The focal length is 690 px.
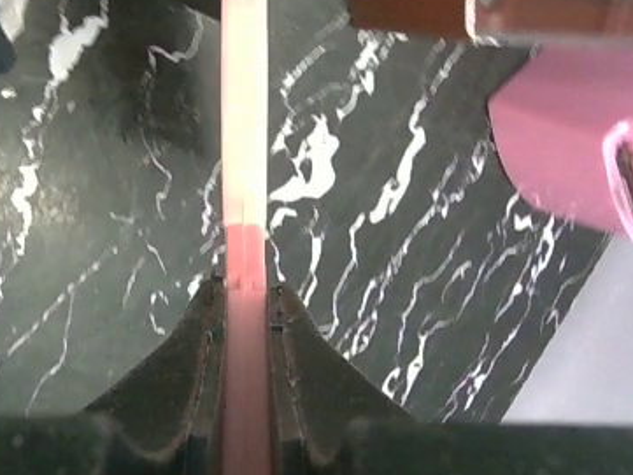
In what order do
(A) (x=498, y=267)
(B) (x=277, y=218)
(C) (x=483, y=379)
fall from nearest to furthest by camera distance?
(B) (x=277, y=218), (A) (x=498, y=267), (C) (x=483, y=379)

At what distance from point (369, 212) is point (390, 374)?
0.118 m

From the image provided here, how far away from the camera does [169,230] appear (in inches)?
11.61

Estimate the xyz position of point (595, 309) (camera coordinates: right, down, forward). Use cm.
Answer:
(19.5, 5.0, 50.3)

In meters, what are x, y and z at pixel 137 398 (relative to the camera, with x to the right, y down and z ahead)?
(-0.021, 0.019, 0.082)

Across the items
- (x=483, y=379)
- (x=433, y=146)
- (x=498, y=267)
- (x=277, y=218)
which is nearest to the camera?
(x=277, y=218)

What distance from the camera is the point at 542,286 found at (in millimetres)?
466

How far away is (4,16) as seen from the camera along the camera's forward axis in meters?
0.222

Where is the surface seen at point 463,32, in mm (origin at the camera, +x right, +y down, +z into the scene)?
(53, -75, 251)

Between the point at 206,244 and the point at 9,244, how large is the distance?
85 mm

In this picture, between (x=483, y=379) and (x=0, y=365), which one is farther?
(x=483, y=379)

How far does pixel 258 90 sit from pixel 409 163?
0.743 ft

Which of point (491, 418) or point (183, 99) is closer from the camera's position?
point (183, 99)

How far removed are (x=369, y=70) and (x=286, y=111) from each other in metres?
0.045

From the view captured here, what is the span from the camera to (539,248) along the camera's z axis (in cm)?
44.4

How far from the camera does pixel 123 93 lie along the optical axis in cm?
25.7

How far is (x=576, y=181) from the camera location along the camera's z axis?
0.356 meters

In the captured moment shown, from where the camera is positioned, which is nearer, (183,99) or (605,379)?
(183,99)

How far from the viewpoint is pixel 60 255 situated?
0.895 feet

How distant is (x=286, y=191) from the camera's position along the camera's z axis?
319mm

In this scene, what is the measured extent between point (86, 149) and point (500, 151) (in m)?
0.223

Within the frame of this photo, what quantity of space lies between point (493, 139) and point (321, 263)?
117mm

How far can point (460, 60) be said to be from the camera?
1.114 feet
